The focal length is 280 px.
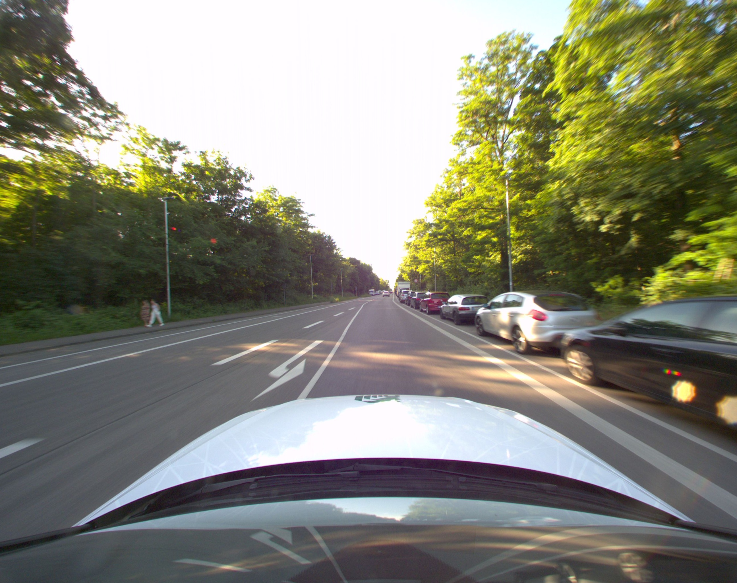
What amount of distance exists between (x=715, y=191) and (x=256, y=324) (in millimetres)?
18212

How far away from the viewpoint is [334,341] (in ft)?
27.9

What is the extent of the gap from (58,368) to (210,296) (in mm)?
20306

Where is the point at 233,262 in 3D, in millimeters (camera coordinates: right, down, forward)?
(-12172, -2306, 24027)

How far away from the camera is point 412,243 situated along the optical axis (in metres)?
72.6

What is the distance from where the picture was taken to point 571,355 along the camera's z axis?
15.4ft

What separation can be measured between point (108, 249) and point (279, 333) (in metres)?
12.9

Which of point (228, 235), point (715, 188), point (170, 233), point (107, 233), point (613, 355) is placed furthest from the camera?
point (228, 235)

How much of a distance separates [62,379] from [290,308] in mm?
27379

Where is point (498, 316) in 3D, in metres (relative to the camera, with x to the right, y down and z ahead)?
(3.49, 0.73, 7.74)

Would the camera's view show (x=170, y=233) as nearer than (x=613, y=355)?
No

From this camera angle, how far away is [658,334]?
3.32 m

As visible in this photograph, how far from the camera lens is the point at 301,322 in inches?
586

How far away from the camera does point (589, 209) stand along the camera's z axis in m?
10.5

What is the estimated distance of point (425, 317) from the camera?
15.5 m

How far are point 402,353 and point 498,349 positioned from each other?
95.4 inches

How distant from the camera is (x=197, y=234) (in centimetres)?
2221

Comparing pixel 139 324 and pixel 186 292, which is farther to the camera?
pixel 186 292

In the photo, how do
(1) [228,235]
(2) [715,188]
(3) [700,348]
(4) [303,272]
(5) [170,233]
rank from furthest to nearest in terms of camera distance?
1. (4) [303,272]
2. (1) [228,235]
3. (5) [170,233]
4. (2) [715,188]
5. (3) [700,348]

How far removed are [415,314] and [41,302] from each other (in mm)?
20414

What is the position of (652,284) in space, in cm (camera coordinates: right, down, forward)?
(1048, -21, 1036)

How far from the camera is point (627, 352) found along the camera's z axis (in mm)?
3610

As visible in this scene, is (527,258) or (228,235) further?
(228,235)
